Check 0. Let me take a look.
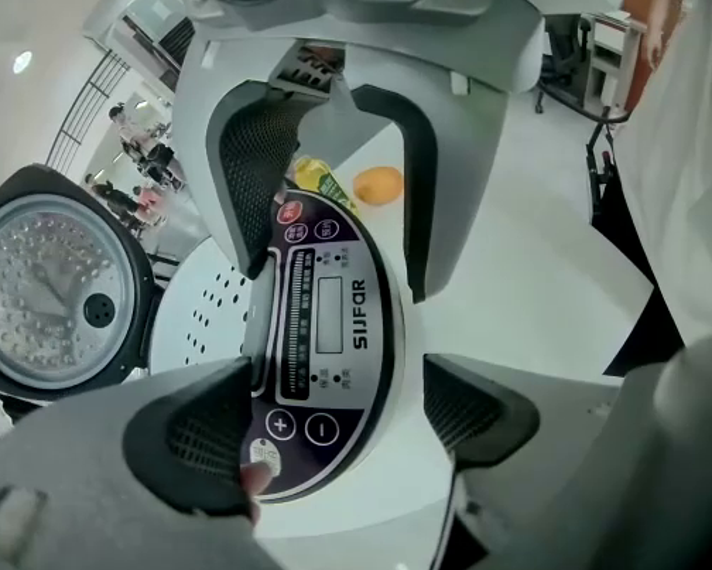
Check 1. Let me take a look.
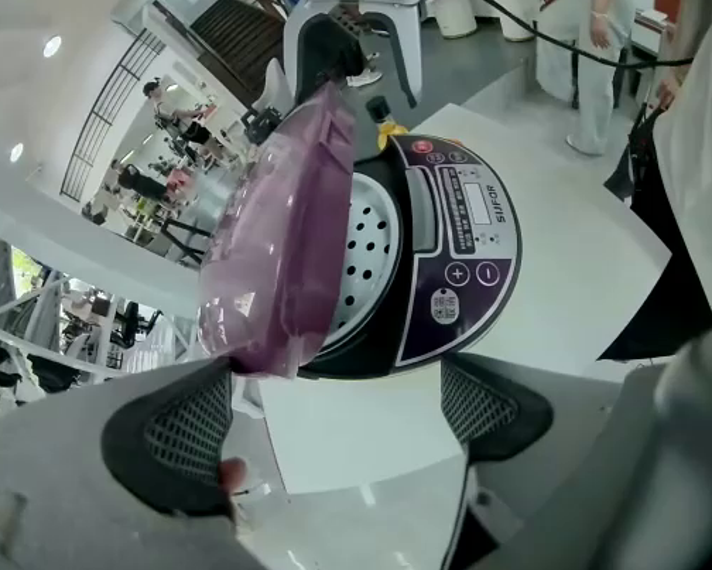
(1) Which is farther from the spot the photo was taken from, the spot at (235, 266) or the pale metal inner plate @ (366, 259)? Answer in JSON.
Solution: {"result": "pale metal inner plate @ (366, 259)"}
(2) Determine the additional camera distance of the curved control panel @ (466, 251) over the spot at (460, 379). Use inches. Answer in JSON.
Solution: {"result_in": 2.4}
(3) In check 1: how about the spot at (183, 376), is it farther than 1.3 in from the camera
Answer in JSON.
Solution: {"result": true}
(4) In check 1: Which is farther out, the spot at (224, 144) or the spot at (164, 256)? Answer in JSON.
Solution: {"result": "spot at (224, 144)"}
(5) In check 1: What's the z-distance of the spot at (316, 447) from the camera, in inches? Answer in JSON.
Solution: {"result_in": 13.6}
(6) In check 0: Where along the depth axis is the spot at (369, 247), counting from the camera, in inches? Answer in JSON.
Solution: {"result_in": 4.8}
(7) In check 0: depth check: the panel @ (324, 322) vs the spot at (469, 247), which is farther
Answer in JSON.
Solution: {"result": "spot at (469, 247)"}
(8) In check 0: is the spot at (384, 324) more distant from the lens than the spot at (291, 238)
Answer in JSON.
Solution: {"result": false}
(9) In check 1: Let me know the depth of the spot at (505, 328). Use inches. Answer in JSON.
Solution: {"result_in": 11.1}
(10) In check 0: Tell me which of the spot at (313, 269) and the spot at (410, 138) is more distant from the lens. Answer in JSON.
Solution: {"result": "spot at (313, 269)"}
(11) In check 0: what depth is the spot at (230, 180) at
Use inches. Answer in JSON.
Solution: {"result_in": 3.4}
